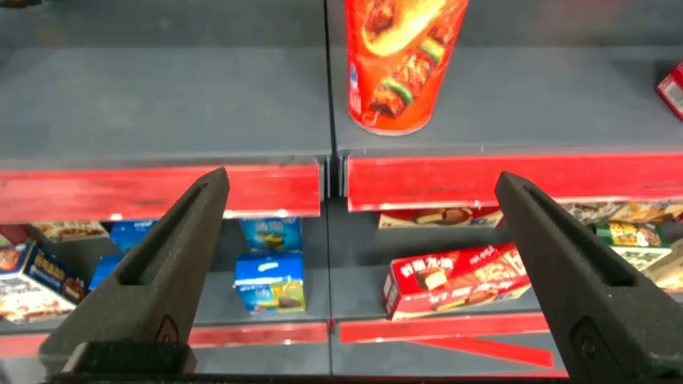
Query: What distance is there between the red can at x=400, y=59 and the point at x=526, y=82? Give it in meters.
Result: 0.14 meters.
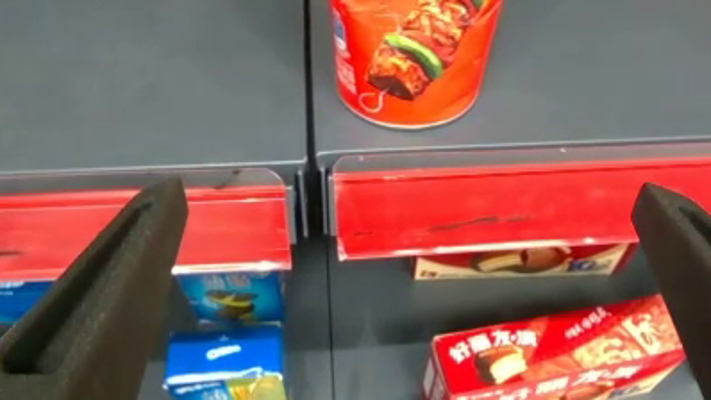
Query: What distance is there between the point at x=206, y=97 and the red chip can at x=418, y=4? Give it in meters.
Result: 0.11 meters.
